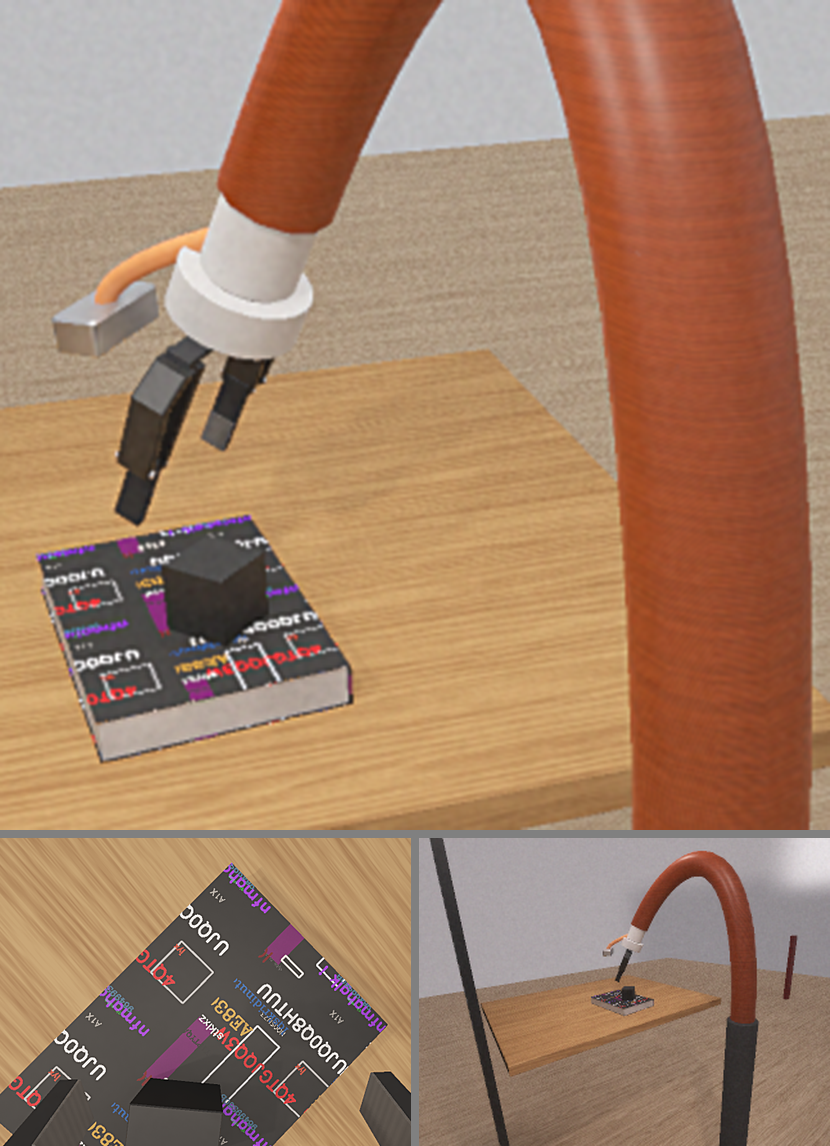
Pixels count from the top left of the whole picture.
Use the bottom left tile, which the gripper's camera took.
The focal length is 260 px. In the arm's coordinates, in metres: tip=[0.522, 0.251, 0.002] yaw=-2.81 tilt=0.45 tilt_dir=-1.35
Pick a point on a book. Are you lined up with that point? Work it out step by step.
Book: pixel (205, 1027)
Where the gripper would land: (219, 1052)
Gap right in the picture ≈ -0.009 m
Gap up in the picture ≈ 0.018 m
Picture right, in the arm's axes = (cos(yaw), sin(yaw)) = (cos(-2.81), sin(-2.81)) = (-0.946, -0.326)
Picture up, in the arm's axes = (-sin(yaw), cos(yaw)) = (0.326, -0.946)
Move = gap right * picture right + gap up * picture up = -0.009 * (-0.946, -0.326) + 0.018 * (0.326, -0.946) = (0.014, -0.014) m
Goal = tip + move = (0.522, 0.251) + (0.014, -0.014) = (0.536, 0.237) m
Distance to move = sqrt(0.014^2 + (-0.014)^2) = 0.01980 m
Lined up (within 0.02 m)? 0.01980 < 0.02, so yes
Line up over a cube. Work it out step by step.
Cube: pixel (172, 1140)
Where the gripper would land: (219, 1052)
Gap right in the picture ≈ -0.025 m
Gap up in the picture ≈ -0.034 m
Picture right, in the arm's axes = (cos(yaw), sin(yaw)) = (cos(-2.81), sin(-2.81)) = (-0.946, -0.326)
Picture up, in the arm's axes = (-sin(yaw), cos(yaw)) = (0.326, -0.946)
Move = gap right * picture right + gap up * picture up = -0.025 * (-0.946, -0.326) + (-0.034) * (0.326, -0.946) = (0.013, 0.040) m
Goal = tip + move = (0.522, 0.251) + (0.013, 0.040) = (0.535, 0.291) m
Distance to move = sqrt(0.013^2 + 0.040^2) = 0.042 m
Lined up before moving (within 0.02 m)? 0.042 >= 0.02, so no
